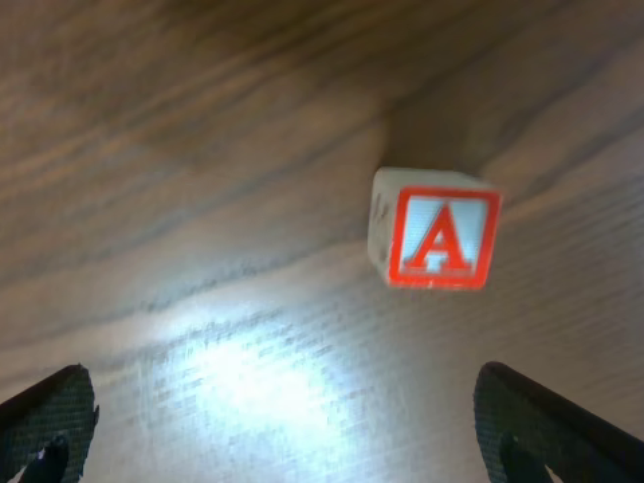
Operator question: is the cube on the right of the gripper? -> yes
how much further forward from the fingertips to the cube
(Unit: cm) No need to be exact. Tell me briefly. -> Estimated 4 centimeters.
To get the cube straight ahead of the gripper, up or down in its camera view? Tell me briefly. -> Up, as the camera sees it.
